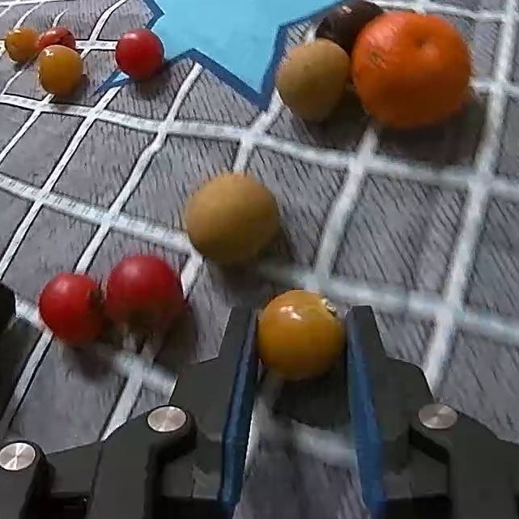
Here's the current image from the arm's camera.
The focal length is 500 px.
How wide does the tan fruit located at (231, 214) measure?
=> 0.026 m
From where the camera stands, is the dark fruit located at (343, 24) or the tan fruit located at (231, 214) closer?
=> the tan fruit
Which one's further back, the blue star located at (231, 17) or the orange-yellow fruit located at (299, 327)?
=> the blue star
